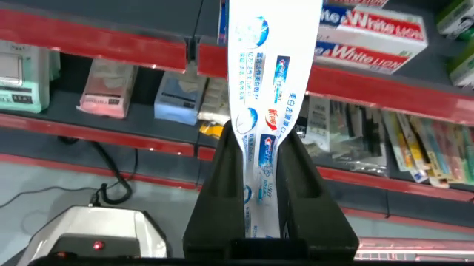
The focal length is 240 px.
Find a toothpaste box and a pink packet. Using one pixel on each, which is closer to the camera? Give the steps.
Toothpaste box: pixel (371, 38), depth ≈ 25.8 cm
Pink packet: pixel (111, 80), depth ≈ 65.5 cm
Comparison: 25.8 < 65.5
Answer: toothpaste box
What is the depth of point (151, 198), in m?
1.056
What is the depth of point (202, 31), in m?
0.299
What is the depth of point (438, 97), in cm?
31.6
